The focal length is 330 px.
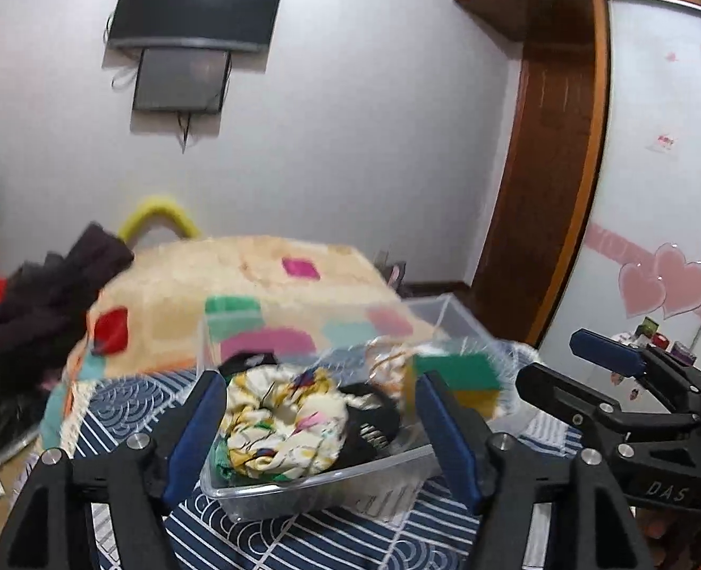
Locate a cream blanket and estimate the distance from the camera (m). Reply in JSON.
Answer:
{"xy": [258, 288], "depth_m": 0.648}

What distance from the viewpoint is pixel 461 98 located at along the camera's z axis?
69.91 inches

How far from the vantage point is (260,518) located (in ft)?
0.591

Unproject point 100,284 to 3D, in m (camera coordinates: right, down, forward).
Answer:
(-0.554, -0.005, 0.573)

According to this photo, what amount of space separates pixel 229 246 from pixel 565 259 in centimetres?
127.7

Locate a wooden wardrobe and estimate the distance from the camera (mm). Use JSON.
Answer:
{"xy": [560, 161], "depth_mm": 1652}

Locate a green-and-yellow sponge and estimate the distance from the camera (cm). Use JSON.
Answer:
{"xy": [459, 374], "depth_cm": 21.1}

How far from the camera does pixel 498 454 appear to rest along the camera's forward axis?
7.1 cm

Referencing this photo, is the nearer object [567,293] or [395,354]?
[395,354]

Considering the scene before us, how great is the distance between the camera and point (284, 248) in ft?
2.968

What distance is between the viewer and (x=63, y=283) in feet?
1.760

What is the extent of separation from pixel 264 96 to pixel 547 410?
157.1 cm

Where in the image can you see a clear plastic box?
(323, 479)

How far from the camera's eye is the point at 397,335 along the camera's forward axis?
347 mm

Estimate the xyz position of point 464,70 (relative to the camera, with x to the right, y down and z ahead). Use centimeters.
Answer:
(76.9, -137.6, 169.5)

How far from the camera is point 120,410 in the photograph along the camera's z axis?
0.733 ft

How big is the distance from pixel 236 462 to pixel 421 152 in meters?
1.958

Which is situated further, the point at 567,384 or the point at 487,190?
the point at 487,190

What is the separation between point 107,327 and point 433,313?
533mm

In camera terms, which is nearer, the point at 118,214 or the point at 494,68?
the point at 118,214

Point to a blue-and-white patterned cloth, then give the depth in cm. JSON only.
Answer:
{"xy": [321, 560], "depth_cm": 16.5}

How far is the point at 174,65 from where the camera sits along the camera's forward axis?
981 millimetres
